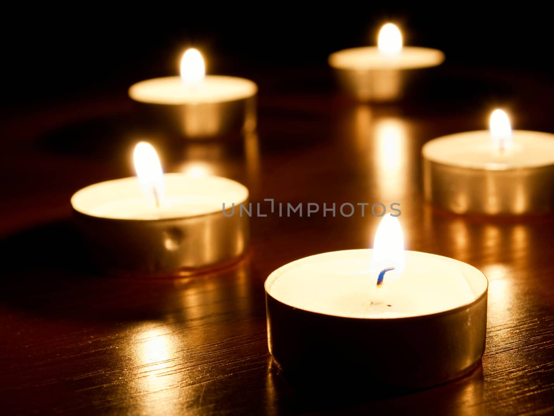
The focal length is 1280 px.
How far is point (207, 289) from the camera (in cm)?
26.4
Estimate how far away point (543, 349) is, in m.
0.23
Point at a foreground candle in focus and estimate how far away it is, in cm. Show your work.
Pixel: (377, 314)
Edge pixels: (269, 314), (485, 314)
Size in the image = 485 - 269 = 216 px
Physical size: about 3.7 cm
Distance from the camera = focal length * physical size / size in the image = 1280 * 3.7 / 216 = 21.9 cm
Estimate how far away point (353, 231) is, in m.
0.30
